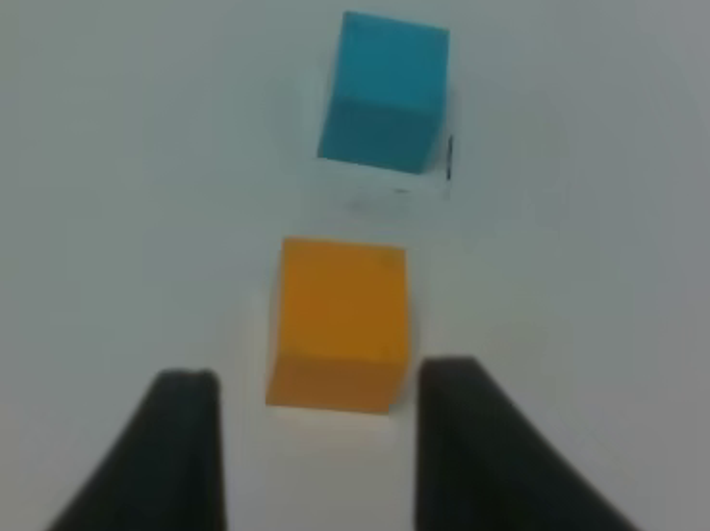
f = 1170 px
the blue block at pixel (385, 95) side relative to gripper (left/right) = Right
lateral correction for the orange block at pixel (341, 326) = Right
fingers to the orange block at pixel (341, 326) forward along the gripper's pointing direction = 200 millimetres
the blue block at pixel (385, 95) z-depth = 411 millimetres
